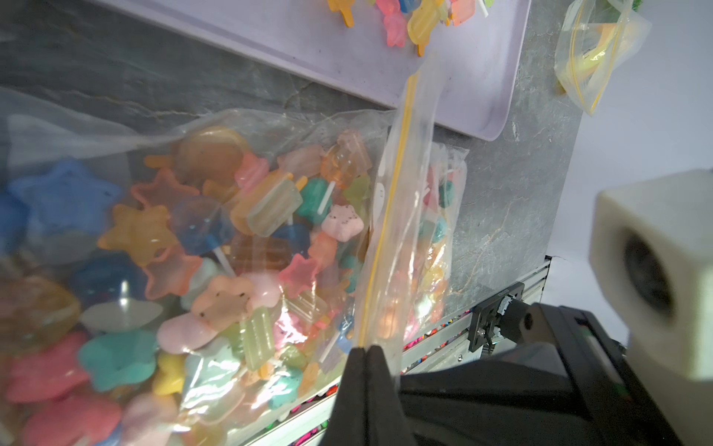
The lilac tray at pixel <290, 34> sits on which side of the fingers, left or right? The answer is left.
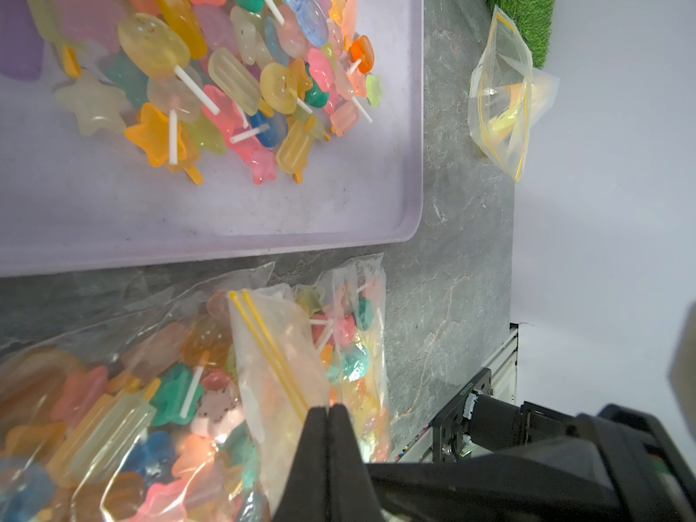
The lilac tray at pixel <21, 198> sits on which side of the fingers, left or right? The answer is left.
